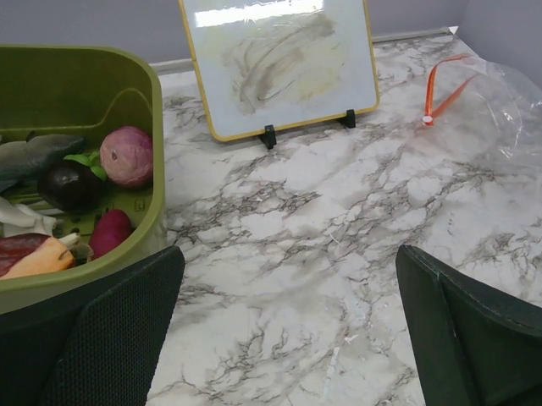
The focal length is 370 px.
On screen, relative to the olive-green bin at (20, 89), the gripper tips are lower.
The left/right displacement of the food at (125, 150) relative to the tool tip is 20.3 centimetres left.
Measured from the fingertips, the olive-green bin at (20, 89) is 43.4 centimetres away.
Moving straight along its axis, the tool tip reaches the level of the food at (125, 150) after 24.5 centimetres.
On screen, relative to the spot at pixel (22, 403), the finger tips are higher.
